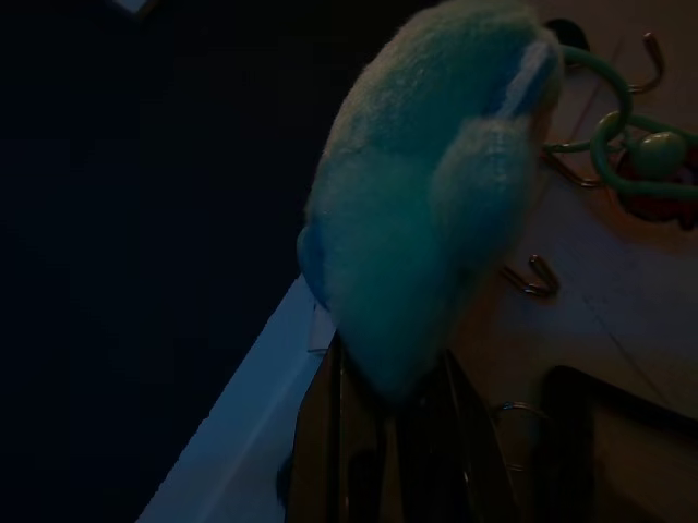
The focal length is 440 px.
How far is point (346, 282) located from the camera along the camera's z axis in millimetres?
75

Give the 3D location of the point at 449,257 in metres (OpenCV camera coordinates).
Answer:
(0.015, -0.001, 0.067)

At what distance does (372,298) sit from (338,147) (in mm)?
31

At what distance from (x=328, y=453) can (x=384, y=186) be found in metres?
0.044

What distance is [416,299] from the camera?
6.9cm

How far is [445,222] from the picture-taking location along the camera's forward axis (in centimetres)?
6.6

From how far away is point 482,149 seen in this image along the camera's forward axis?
65 millimetres

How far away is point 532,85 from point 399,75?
0.023m

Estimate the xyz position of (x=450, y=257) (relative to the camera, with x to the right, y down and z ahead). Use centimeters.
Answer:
(1.5, -0.1, 6.7)

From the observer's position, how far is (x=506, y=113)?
6.9cm

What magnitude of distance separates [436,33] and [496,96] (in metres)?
0.018

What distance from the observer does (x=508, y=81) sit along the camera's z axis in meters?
0.072

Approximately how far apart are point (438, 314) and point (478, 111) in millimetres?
35

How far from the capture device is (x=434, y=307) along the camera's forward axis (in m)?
0.070

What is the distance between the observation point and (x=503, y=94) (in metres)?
0.071

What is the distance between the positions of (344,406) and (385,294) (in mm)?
20

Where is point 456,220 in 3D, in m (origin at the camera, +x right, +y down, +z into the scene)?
(0.016, -0.006, 0.065)

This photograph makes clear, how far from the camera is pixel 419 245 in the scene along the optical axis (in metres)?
0.069
